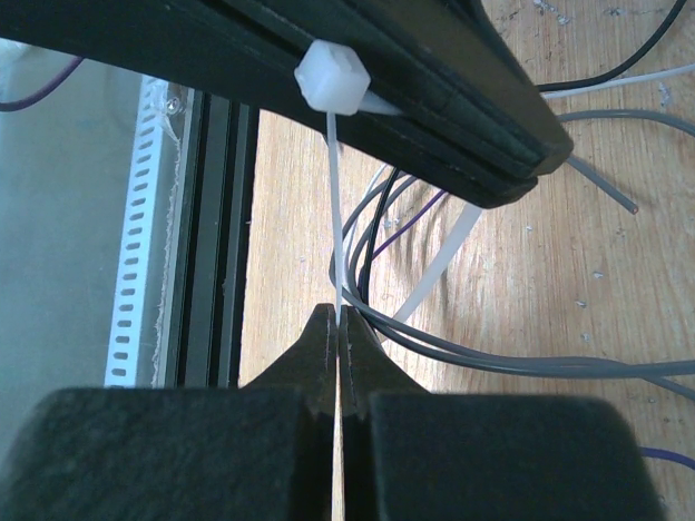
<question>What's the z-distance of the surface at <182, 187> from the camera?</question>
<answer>0.293 m</answer>
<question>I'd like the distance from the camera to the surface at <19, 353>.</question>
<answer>0.398 m</answer>
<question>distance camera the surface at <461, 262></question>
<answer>0.177 m</answer>
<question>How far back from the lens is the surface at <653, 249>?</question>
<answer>0.141 m</answer>
